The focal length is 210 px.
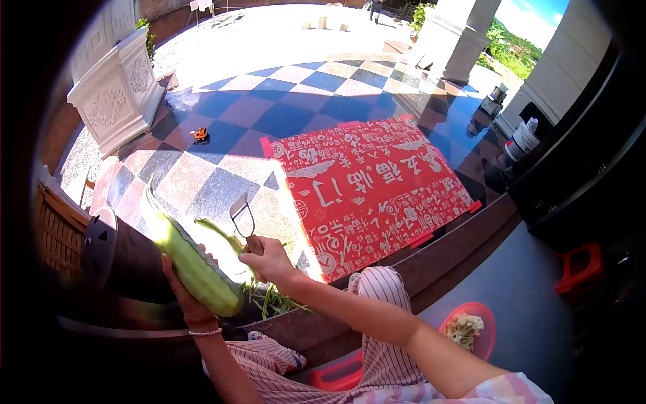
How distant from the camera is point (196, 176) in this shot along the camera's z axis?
34.15 inches

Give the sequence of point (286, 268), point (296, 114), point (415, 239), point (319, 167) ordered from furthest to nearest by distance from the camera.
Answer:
point (296, 114)
point (319, 167)
point (415, 239)
point (286, 268)

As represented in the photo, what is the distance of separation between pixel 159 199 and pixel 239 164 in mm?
511

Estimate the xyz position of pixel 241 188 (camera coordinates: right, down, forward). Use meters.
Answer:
(-0.512, -0.077, 0.895)

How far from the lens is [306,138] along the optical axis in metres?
1.122

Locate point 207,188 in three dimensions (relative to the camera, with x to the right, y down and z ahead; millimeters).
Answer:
(-698, -80, 847)

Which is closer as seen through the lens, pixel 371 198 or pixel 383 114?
pixel 371 198

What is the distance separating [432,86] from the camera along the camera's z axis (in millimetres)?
2110

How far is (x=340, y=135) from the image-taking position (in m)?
1.187

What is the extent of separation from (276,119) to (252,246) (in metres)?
1.066

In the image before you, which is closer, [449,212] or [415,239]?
[415,239]

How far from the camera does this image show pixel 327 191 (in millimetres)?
973

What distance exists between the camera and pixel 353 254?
0.844 m

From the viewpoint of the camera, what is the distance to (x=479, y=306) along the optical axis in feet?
2.222

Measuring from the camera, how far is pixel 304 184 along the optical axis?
97.3 cm

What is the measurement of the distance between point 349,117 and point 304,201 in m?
0.710

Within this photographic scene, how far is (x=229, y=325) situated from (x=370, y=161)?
1048 millimetres

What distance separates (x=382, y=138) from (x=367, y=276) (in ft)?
3.422

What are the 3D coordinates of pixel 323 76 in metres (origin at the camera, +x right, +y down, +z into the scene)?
(-0.221, -1.125, 1.568)

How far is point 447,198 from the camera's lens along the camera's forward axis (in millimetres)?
1115

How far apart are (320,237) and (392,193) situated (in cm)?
43.6

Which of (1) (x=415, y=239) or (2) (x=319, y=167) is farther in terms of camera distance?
(2) (x=319, y=167)

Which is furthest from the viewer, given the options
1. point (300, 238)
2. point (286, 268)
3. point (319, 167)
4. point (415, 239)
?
point (319, 167)
